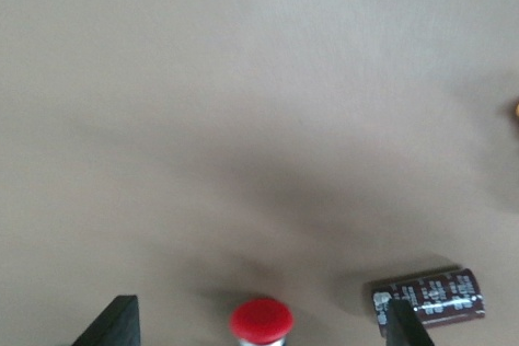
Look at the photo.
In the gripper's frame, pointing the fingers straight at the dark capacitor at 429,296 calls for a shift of 3.5 inches right and 1.3 inches down.
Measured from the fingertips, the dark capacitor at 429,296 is 4.9 inches away.
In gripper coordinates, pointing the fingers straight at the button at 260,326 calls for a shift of 0.4 inches left and 2.1 inches down.
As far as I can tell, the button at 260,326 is 9.9 inches from the camera.
